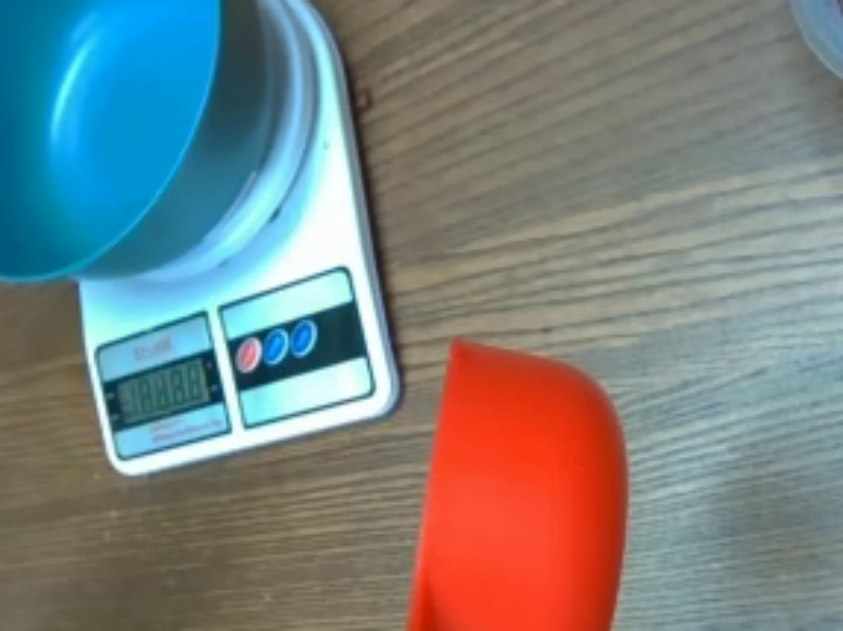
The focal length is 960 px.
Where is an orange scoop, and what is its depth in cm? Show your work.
Position in the image: (524, 500)
Endpoints: (421, 531), (621, 561)
Apparent size = √((621 - 421)² + (561 - 531)²) = 202 px
Actual size ≈ 2.7 cm
Distance = focal length × actual size / apparent size = 960 × 2.7 / 202 = 12.8 cm
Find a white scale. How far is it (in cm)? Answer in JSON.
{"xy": [239, 341], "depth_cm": 41.6}
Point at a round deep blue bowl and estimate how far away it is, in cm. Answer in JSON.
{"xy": [80, 110], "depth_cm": 43.6}
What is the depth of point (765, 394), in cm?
34.0
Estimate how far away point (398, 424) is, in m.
0.402
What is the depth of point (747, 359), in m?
0.344
